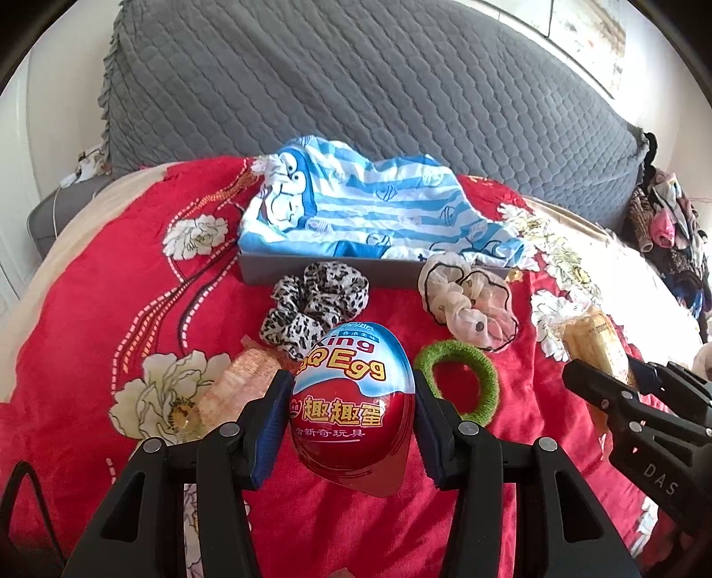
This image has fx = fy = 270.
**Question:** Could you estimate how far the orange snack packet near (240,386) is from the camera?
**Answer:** 173 mm

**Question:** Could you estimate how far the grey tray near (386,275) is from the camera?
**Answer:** 273 mm

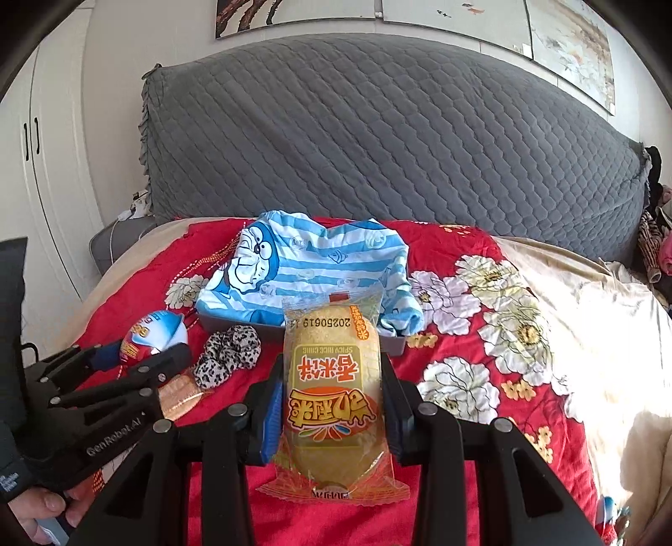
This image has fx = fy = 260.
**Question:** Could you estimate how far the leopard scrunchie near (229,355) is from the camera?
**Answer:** 292 mm

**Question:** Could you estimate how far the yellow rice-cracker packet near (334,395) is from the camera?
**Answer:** 91 mm

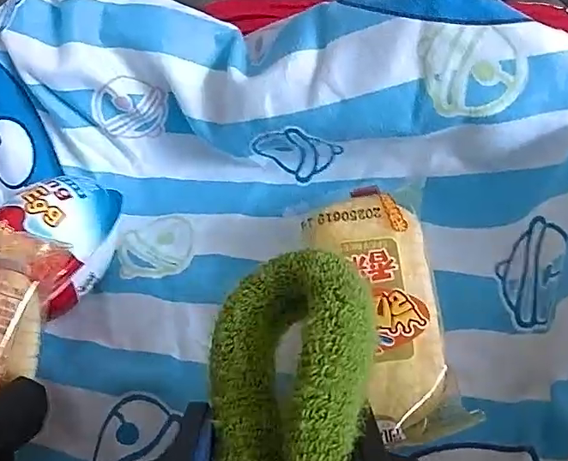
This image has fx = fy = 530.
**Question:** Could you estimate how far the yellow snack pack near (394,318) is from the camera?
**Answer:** 138 mm

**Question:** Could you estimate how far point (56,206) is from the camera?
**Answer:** 173 mm

